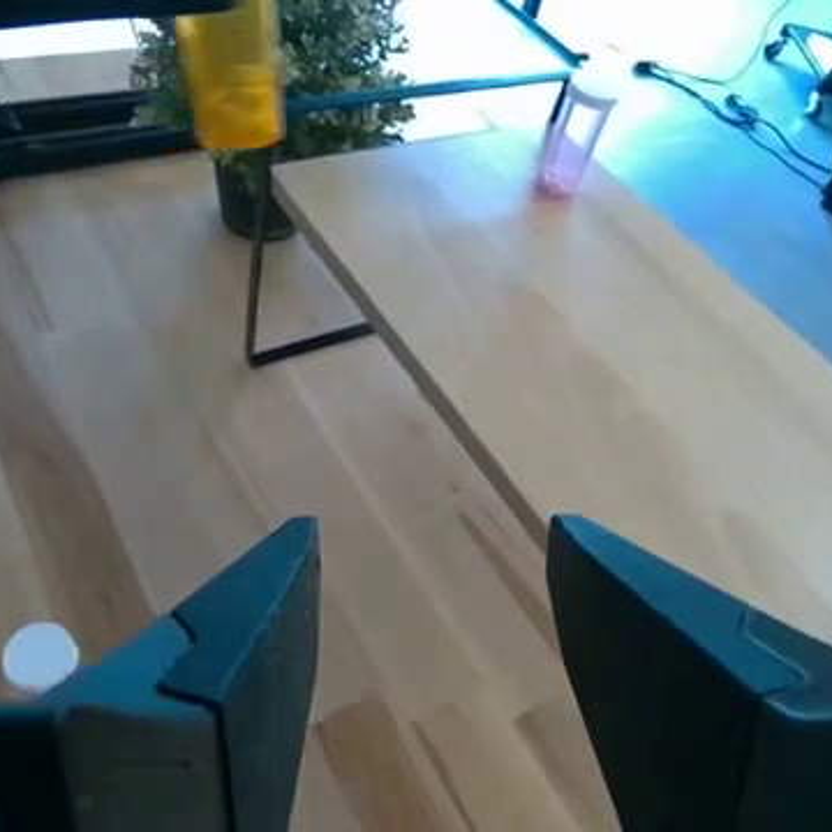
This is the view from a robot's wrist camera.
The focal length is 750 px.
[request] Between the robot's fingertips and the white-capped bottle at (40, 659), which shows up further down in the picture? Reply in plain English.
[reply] In the picture, the white-capped bottle at (40, 659) appears further down.
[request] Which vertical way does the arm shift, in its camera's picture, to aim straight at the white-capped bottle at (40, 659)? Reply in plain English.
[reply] I'd say down.
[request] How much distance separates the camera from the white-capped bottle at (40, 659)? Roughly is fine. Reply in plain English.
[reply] Depth: 0.29 meters.
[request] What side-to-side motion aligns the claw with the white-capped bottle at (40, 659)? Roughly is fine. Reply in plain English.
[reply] About 0.14 meters left, I think.
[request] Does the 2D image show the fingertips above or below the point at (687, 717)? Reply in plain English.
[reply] In the 2D image, the fingertips are above the point at (687, 717).
